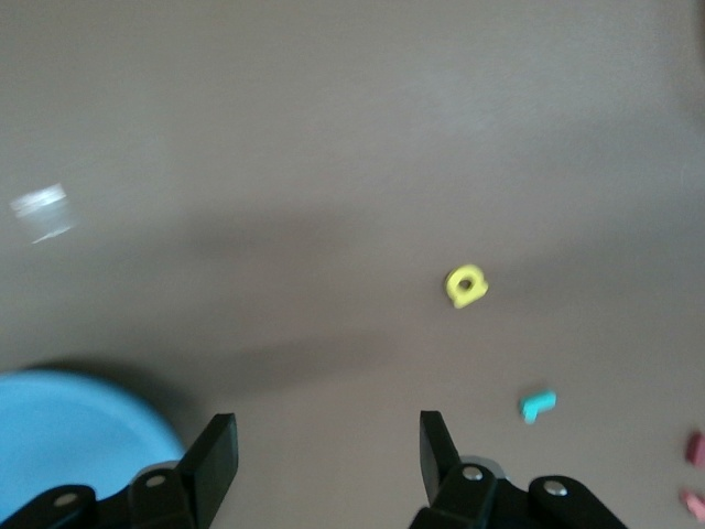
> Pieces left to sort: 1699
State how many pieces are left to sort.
There are 1699 pieces left to sort.
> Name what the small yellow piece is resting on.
A plain greyish surface.
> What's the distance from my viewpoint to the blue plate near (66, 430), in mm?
about 314 millimetres
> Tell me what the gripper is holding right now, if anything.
Nothing, it's empty.
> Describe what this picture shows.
A black two-fingered gripper is above a plain greyish surface with a round blue object, a small clear piece, and a few small yellow, turquoise and pink pieces on it.
